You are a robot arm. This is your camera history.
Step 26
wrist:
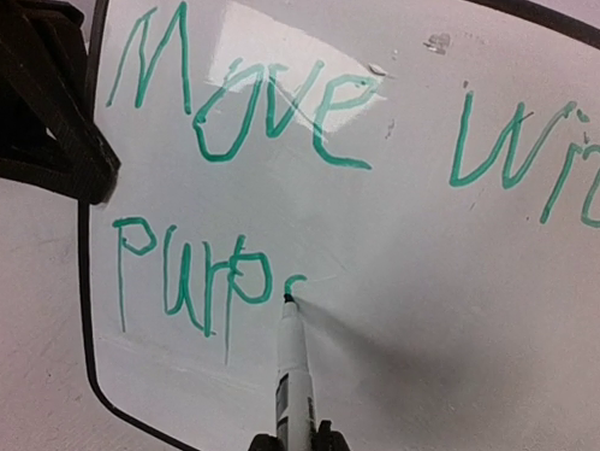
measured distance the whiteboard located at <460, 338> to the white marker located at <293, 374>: 5.5 centimetres
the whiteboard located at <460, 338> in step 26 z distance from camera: 12.0 centimetres
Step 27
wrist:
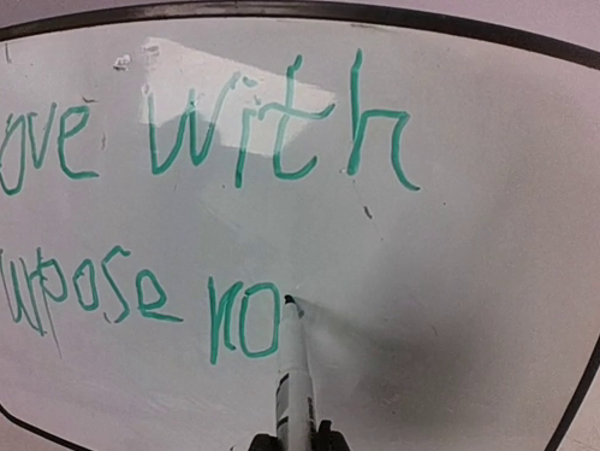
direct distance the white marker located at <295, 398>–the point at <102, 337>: 9.8 centimetres
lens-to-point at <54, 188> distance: 13.7 centimetres
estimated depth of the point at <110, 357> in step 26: 17.0 centimetres
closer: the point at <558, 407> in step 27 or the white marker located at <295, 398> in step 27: the white marker located at <295, 398> in step 27
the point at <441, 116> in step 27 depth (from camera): 11.1 centimetres
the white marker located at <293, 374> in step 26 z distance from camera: 10.3 centimetres
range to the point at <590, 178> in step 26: 9.6 centimetres
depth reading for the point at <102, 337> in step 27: 15.2 centimetres
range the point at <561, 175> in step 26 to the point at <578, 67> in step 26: 3.0 centimetres
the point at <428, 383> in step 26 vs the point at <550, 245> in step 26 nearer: the point at <550, 245> in step 26
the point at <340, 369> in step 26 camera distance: 13.6 centimetres
